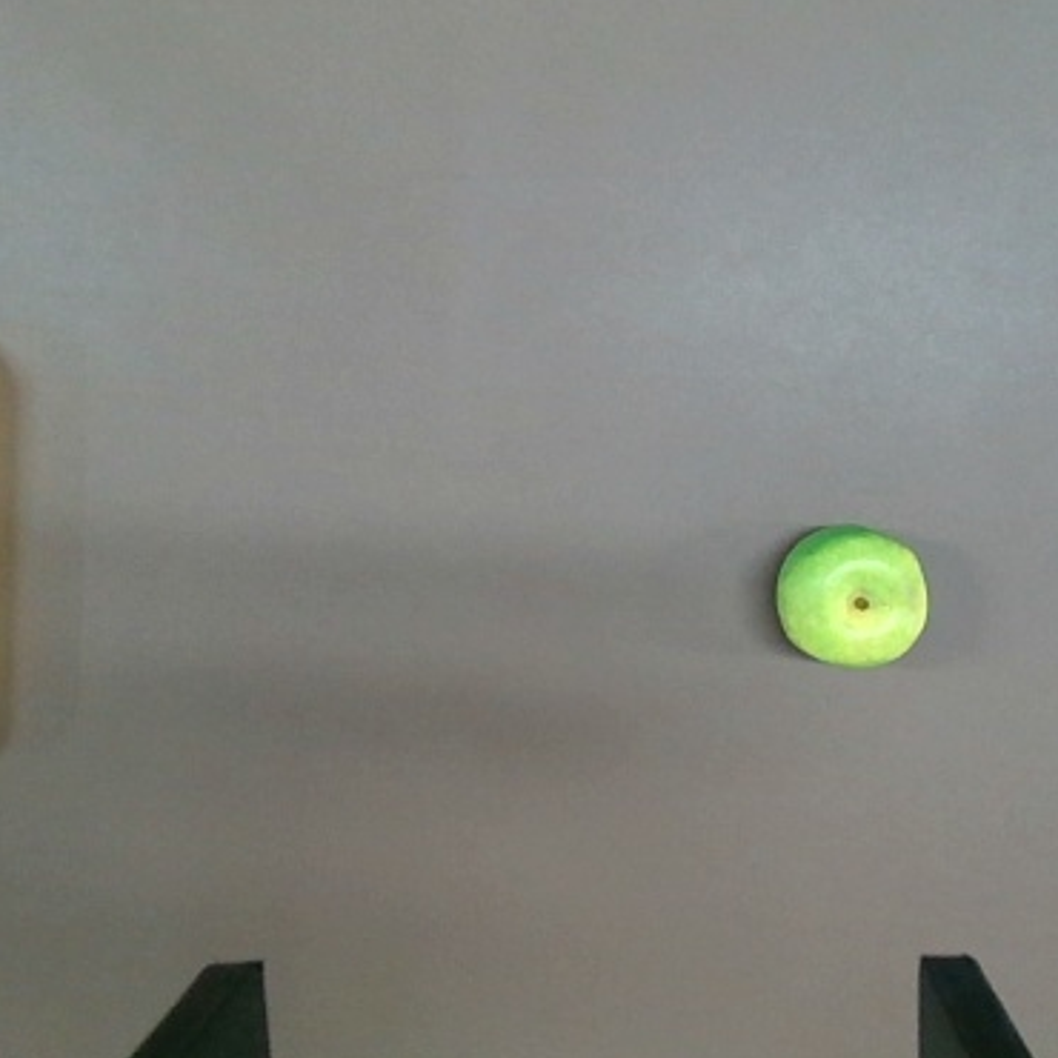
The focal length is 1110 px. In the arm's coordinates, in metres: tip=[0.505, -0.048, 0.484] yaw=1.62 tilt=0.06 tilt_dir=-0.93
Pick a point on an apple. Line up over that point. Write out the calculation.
Apple: pixel (847, 587)
Where the gripper would land: (679, 555)
Offset right in the image ≈ 0.090 m
Offset up in the image ≈ -0.009 m
Image right, in the arm's axes = (cos(yaw), sin(yaw)) = (cos(1.62), sin(1.62)) = (-0.049, 0.999)
Image up, in the arm's axes = (-sin(yaw), cos(yaw)) = (-0.999, -0.049)
Move = offset right * image right + offset up * image up = 0.090 * (-0.049, 0.999) + (-0.009) * (-0.999, -0.049) = (0.005, 0.090) m
New position = tip + move = (0.505, -0.048) + (0.005, 0.090) = (0.510, 0.042) m
Length of the move = sqrt(0.005^2 + 0.090^2) = 0.090 m
Already lined up (within 0.02 m)? 0.090 >= 0.02, so no
